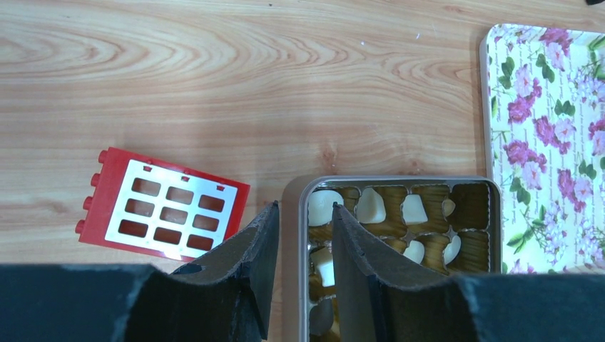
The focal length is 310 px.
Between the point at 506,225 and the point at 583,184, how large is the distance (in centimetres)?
13.5

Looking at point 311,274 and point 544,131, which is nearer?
point 311,274

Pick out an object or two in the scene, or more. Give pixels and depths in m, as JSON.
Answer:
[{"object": "tin", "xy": [399, 180], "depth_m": 0.236}]

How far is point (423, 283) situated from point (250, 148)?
0.694 feet

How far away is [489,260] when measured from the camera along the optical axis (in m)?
0.273

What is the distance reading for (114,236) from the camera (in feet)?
0.650

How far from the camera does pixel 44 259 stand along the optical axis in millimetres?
214

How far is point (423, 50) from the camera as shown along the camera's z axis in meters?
0.312

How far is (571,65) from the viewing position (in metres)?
0.374

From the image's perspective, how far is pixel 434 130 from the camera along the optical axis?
316 mm

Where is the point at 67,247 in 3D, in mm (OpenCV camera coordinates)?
(-172, 53, 218)

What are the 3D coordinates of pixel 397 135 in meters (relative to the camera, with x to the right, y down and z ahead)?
(0.088, -0.038, 0.302)

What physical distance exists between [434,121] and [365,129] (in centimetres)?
8.0

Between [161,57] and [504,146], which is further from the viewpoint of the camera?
[504,146]

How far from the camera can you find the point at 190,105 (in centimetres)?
24.3

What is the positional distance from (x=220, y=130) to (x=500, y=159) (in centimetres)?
29.9

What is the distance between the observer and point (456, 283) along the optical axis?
0.114ft

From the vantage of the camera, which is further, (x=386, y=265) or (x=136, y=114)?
(x=136, y=114)
